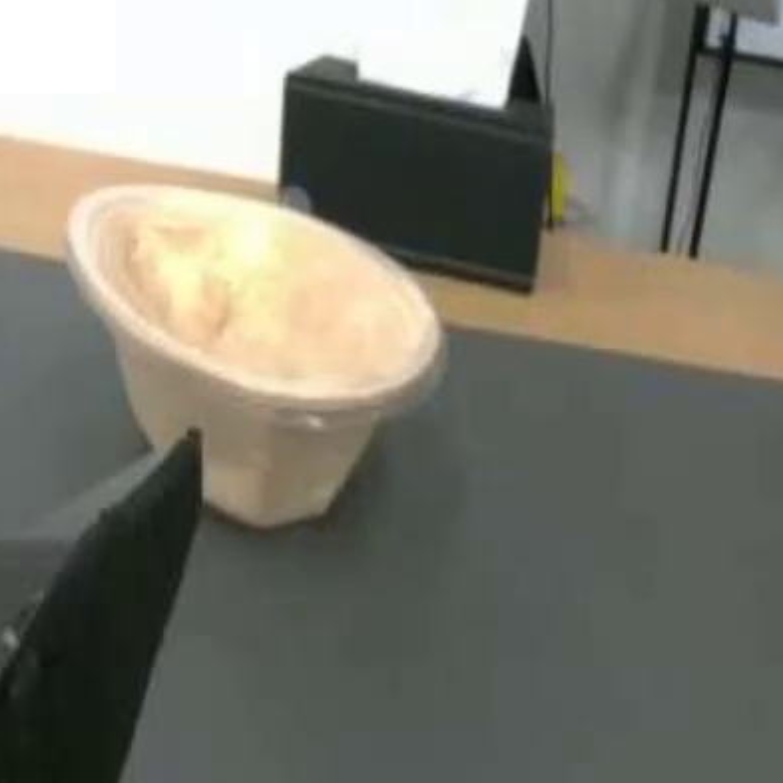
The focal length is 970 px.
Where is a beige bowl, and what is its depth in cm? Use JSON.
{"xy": [269, 329], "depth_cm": 48.9}
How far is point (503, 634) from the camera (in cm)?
38.6
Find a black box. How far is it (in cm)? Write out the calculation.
Position in the image: (441, 180)
Endpoints: (282, 141), (544, 201)
Apparent size = √((544 - 282)² + (201 - 141)²) = 269 px
Physical size ≈ 19.6 cm
Depth = focal length × physical size / apparent size = 970 × 19.6 / 269 = 70.7 cm
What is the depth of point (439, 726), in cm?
33.8
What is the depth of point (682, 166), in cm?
313.8
